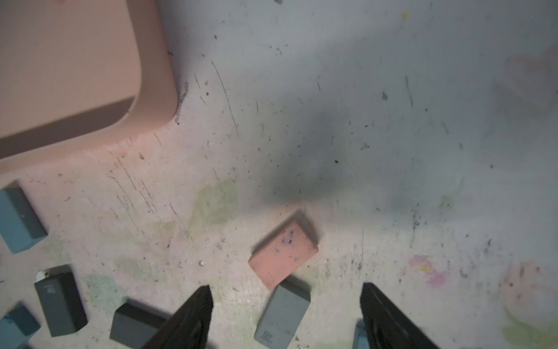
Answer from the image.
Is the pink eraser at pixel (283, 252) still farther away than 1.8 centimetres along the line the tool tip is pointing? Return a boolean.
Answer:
true
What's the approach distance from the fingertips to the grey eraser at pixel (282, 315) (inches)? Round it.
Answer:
1 inch
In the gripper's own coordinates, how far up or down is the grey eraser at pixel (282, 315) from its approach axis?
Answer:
down: 5.8 centimetres
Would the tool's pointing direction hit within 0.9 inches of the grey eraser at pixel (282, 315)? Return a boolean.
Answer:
false
